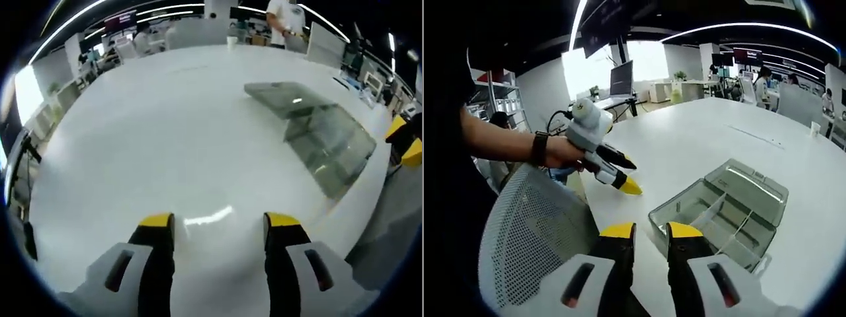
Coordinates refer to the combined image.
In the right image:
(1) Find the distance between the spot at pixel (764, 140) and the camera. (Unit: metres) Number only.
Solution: 0.370
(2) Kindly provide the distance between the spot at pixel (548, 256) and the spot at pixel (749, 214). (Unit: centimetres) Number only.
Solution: 28.4
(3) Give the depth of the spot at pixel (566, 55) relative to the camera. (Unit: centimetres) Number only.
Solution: 292.2
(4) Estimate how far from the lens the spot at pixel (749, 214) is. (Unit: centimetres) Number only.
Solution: 14.6
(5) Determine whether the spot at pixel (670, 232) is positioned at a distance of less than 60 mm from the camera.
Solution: nope
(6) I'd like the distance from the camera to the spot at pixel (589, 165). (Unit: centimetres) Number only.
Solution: 22.8
